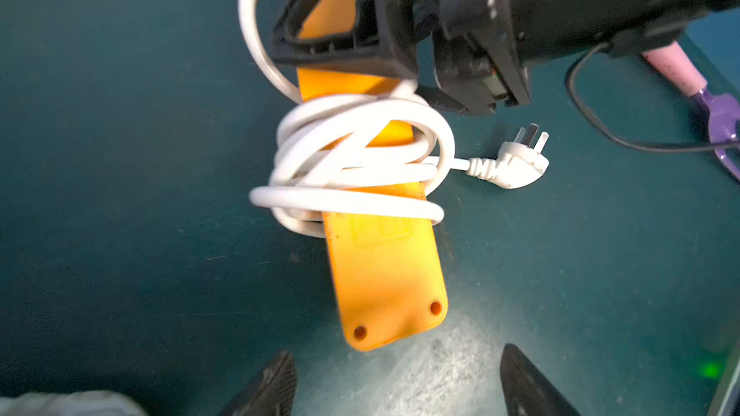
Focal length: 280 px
finger-to-plug gap = 15 centimetres
the purple fork relative to gripper = 32 centimetres right, then 3 centimetres up, then 21 centimetres forward
